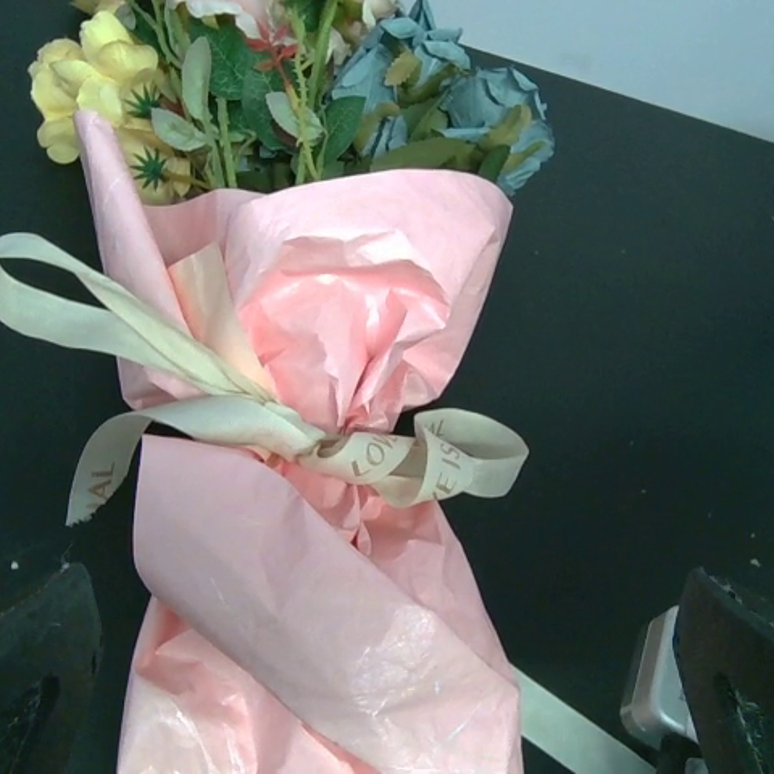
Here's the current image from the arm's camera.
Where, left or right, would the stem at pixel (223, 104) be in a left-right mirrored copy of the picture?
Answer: Right.
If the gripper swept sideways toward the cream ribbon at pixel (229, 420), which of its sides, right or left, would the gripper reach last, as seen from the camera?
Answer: Left.
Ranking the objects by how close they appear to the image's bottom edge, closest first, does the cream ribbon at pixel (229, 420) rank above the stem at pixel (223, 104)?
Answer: Yes.
